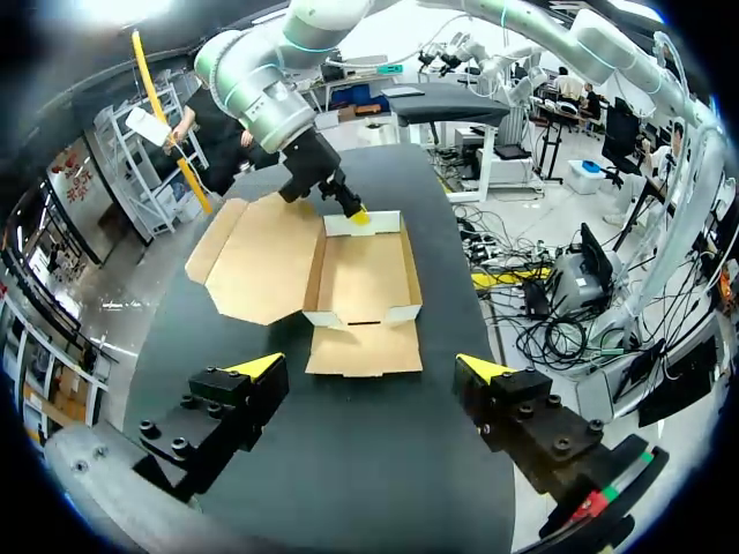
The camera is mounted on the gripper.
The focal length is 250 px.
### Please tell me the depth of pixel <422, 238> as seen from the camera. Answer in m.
About 0.421 meters from the camera.

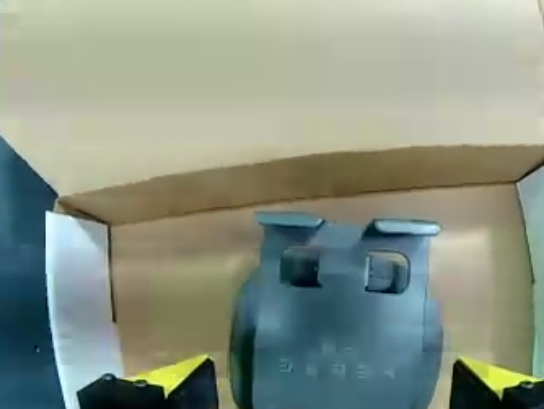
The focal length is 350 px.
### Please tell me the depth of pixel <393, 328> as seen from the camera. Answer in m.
About 0.098 meters from the camera.

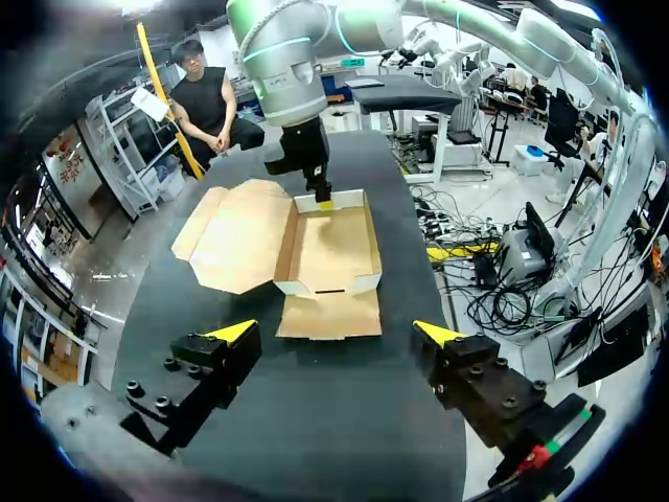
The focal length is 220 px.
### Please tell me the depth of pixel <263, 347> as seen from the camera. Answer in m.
About 0.285 meters from the camera.

